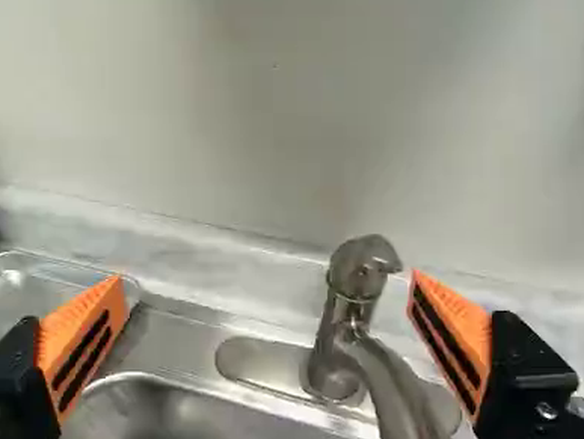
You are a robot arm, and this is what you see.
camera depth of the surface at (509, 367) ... 11.5 cm
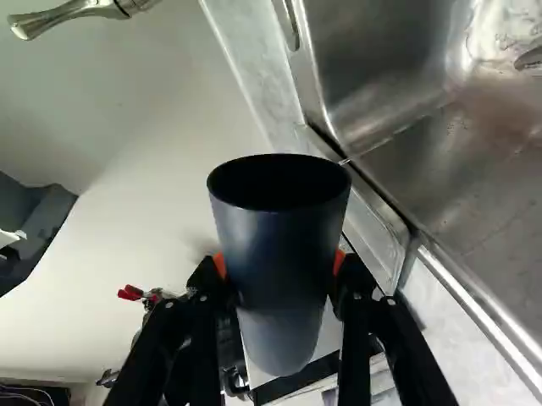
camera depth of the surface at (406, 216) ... 22.8 cm
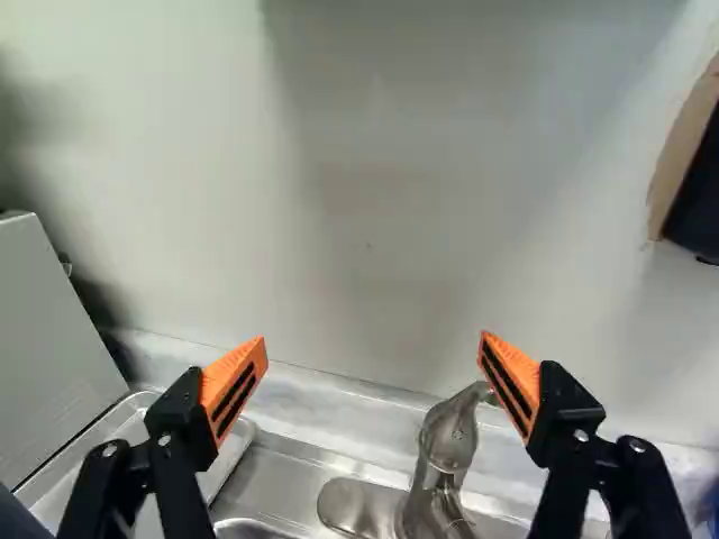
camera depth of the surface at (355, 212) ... 27.5 cm
